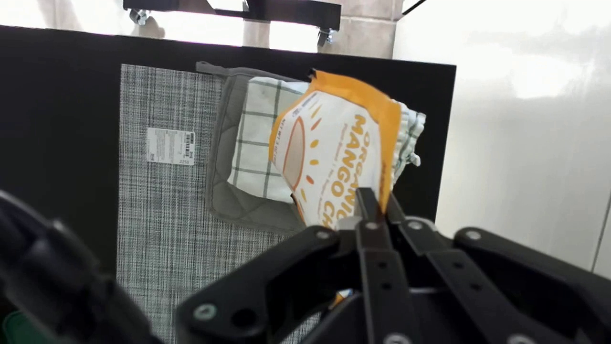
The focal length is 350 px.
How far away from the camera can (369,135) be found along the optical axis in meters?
0.173

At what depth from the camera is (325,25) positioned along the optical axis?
107.8 centimetres

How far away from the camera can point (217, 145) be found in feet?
1.508

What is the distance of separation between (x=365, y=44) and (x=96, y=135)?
40.22 inches

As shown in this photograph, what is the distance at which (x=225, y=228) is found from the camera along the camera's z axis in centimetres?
49.2

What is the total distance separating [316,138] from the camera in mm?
210

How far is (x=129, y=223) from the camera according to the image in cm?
48.0

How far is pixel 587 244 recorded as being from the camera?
40.5 centimetres

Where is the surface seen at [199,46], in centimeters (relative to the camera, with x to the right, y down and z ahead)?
(-13.7, -16.2, 44.5)

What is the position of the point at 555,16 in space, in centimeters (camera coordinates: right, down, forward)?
(34.7, -22.1, 49.2)

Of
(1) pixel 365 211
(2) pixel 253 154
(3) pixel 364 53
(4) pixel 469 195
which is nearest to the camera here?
(1) pixel 365 211

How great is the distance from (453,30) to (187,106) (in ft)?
2.154

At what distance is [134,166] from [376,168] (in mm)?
399

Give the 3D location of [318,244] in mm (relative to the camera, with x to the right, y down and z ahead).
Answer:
(3, 23, 114)

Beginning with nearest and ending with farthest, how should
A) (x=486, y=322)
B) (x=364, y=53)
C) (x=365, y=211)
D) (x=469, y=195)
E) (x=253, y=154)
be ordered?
(x=486, y=322)
(x=365, y=211)
(x=253, y=154)
(x=469, y=195)
(x=364, y=53)

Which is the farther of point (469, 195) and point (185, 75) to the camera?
point (469, 195)

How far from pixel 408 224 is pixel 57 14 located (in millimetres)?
1421

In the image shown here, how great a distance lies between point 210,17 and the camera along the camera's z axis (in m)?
1.137

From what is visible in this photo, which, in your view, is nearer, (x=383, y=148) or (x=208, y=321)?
(x=208, y=321)

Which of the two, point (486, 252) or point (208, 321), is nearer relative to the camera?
point (208, 321)

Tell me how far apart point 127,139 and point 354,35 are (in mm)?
992

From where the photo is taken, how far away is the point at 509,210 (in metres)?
0.549
